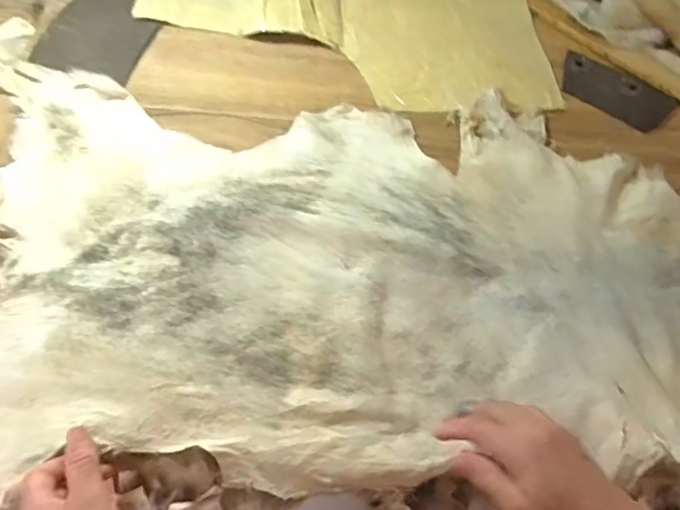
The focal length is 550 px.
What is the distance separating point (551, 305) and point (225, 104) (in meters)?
0.465

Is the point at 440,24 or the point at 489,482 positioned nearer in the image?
the point at 489,482

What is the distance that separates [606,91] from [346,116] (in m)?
0.390

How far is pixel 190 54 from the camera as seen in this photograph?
2.477 feet

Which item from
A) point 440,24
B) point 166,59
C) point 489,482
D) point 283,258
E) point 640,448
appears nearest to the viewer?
point 489,482

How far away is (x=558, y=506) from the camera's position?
349 mm

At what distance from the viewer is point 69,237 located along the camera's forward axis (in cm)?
57.9

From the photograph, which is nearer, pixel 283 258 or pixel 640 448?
pixel 640 448

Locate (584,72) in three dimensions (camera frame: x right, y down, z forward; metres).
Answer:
(0.355, -0.264, 0.770)

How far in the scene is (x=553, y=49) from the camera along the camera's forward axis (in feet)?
2.642

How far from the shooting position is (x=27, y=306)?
53.7cm

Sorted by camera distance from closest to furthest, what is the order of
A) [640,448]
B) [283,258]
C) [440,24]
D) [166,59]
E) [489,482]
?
[489,482] → [640,448] → [283,258] → [166,59] → [440,24]

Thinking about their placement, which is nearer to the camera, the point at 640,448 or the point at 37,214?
the point at 640,448

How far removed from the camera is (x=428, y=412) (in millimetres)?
493

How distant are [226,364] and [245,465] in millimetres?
93

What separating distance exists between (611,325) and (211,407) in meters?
0.408

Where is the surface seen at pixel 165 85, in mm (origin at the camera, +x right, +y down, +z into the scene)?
(-219, -215, 718)

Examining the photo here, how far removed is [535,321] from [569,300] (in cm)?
5.0

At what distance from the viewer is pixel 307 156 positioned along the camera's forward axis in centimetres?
65.7

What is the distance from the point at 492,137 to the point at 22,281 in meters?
0.546

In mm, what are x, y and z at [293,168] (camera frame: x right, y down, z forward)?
(-53, -101, 647)

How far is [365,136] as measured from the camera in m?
0.686

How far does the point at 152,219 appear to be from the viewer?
0.595 m
